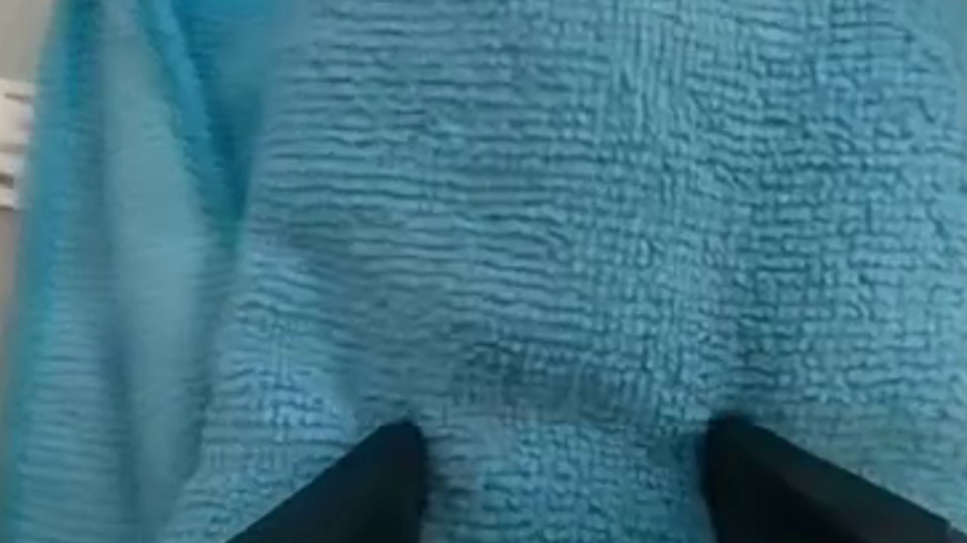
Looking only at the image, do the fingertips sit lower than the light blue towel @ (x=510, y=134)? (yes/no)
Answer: yes
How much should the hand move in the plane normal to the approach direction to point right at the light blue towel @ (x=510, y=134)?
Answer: left by 0.4 inches and up by 1.5 inches
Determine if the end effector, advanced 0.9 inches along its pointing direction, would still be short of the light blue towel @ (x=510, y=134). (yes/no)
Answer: no
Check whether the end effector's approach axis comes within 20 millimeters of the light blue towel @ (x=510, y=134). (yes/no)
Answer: no
